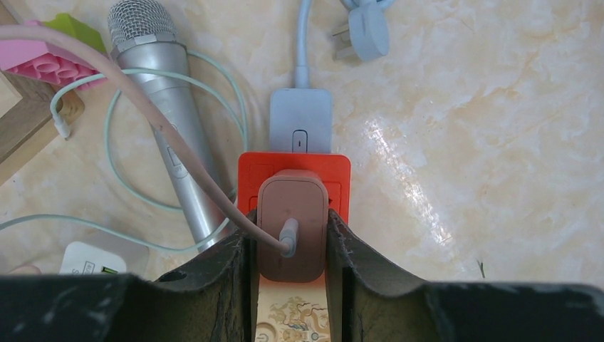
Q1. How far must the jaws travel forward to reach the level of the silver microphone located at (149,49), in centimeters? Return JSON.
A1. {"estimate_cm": 11.0}

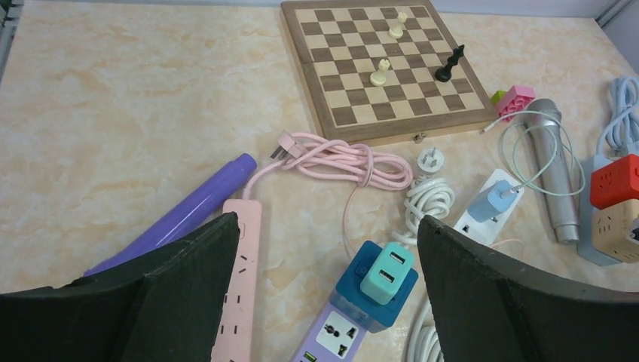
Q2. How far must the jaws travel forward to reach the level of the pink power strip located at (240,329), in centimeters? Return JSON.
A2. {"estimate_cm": 1.1}

